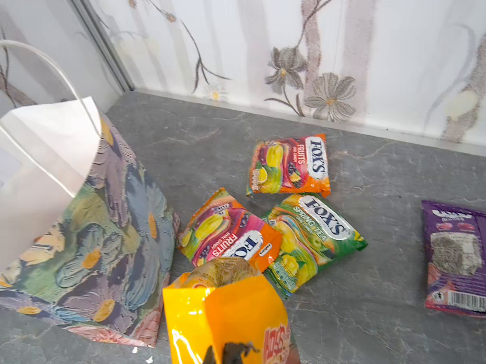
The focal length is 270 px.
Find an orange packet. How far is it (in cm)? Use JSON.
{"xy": [289, 163], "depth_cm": 46.9}
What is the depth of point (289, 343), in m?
0.123
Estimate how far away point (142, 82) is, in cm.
78.0
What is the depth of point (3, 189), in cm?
32.6
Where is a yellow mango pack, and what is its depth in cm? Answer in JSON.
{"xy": [215, 310], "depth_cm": 9.3}
